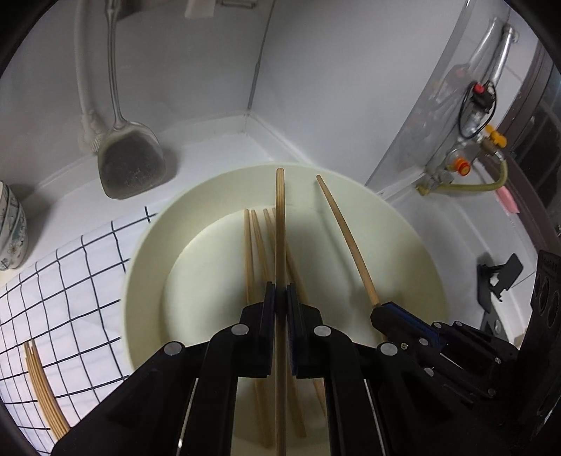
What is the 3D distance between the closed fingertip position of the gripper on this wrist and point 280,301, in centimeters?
1.5

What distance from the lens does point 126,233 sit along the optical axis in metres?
0.199

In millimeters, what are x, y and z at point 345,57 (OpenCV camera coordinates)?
(74, -201, 175)

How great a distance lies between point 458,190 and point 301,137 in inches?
14.27

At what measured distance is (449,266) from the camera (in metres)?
0.314

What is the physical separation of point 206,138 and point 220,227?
0.211m

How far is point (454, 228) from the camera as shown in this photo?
0.390 meters

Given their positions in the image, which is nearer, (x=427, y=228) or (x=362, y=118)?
(x=362, y=118)

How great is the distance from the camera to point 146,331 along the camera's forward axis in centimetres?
12.4

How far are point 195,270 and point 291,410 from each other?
0.154m

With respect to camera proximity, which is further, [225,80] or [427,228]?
[427,228]

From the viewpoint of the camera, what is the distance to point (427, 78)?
0.121m

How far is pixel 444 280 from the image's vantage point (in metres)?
0.292

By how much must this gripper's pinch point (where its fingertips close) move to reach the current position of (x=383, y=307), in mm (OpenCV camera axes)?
(74, 18, 5)

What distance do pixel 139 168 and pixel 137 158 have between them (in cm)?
1.3

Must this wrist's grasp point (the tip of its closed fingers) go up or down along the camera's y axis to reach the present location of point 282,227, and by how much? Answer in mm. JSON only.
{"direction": "up", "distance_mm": 39}

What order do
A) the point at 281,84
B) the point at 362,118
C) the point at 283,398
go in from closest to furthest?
the point at 283,398
the point at 362,118
the point at 281,84

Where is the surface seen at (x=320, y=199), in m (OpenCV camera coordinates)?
(0.048, -0.041, 0.252)

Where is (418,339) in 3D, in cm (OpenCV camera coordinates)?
(8.6, 6.5, 10.3)

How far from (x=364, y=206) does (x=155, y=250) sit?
8.77 inches

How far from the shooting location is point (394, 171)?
0.883ft

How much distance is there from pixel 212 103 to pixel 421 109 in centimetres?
31.1

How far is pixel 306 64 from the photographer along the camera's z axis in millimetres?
219

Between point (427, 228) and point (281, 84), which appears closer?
point (281, 84)

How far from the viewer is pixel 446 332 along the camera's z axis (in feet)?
0.357

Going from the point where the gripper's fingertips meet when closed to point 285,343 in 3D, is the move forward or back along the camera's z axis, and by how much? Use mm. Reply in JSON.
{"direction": "back", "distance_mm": 24}

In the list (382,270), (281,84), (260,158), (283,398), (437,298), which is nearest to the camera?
(283,398)
